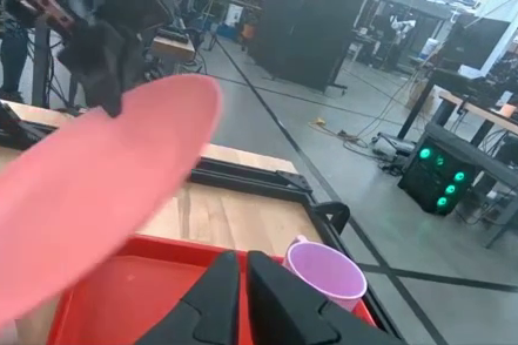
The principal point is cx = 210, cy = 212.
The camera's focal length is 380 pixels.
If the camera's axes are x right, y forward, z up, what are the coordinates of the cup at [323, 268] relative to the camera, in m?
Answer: (0.126, 0.421, -0.064)
